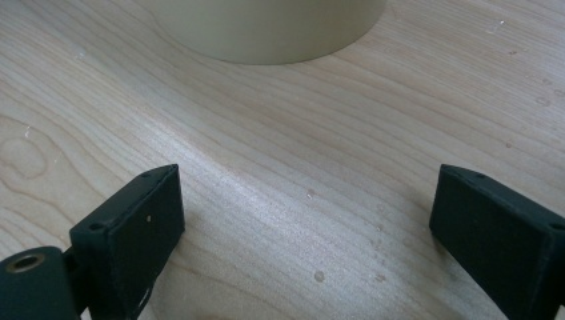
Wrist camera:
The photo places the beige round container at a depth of 5 inches.
